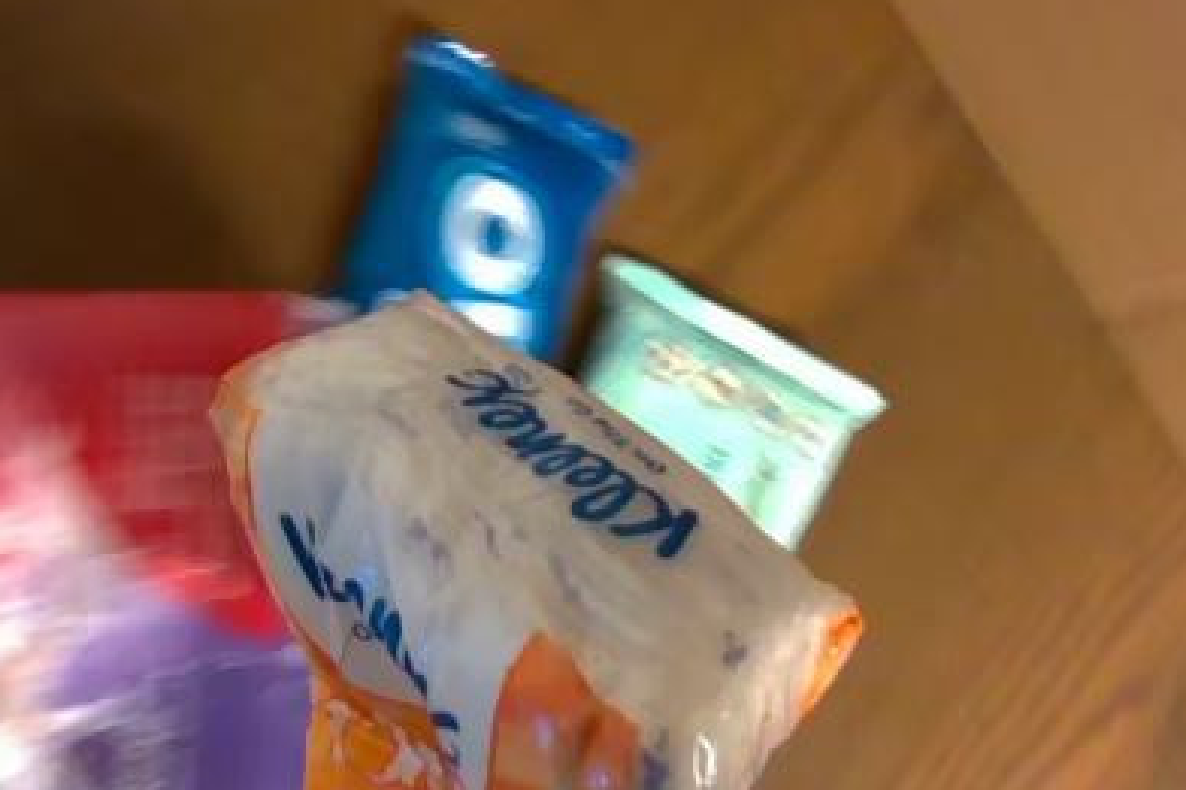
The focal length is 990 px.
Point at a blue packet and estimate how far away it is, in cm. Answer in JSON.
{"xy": [500, 171], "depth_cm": 25.1}
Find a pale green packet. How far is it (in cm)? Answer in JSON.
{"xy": [736, 398], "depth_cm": 26.8}
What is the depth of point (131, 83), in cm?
24.0
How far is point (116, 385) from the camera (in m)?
0.17
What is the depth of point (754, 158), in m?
0.31
